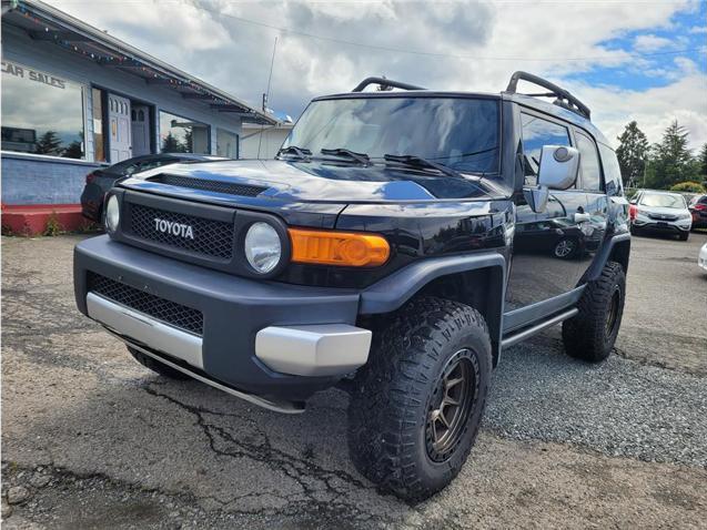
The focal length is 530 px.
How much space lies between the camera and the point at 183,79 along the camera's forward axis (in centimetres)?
1186

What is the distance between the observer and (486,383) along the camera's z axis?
2570 millimetres

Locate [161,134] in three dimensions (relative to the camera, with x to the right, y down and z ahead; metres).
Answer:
(-4.81, -3.27, 13.40)

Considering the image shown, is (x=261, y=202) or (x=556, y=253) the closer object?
(x=261, y=202)

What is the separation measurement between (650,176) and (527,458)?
224ft

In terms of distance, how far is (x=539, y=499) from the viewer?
246 centimetres

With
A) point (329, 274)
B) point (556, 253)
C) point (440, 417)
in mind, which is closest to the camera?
point (329, 274)

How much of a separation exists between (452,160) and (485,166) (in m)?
0.18

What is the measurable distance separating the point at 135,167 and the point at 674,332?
8.08 metres

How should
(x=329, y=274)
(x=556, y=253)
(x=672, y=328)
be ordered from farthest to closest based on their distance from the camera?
(x=672, y=328), (x=556, y=253), (x=329, y=274)

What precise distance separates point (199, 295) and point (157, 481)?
0.95 meters

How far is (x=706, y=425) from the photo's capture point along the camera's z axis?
3.40 m

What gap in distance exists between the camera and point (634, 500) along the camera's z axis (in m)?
2.51

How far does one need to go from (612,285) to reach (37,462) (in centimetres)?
395

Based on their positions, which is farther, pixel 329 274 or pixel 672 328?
pixel 672 328

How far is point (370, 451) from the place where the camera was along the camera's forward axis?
2.17m

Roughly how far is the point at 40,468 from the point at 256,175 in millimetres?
1618

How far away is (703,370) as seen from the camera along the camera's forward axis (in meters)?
4.44

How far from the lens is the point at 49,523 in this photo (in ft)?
6.69

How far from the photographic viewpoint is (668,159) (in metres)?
60.4

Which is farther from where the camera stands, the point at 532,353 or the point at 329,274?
the point at 532,353

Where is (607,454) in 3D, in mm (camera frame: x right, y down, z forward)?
(1400, 1042, 2942)

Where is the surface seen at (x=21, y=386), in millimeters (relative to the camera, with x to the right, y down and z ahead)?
(-1950, 714, 3143)
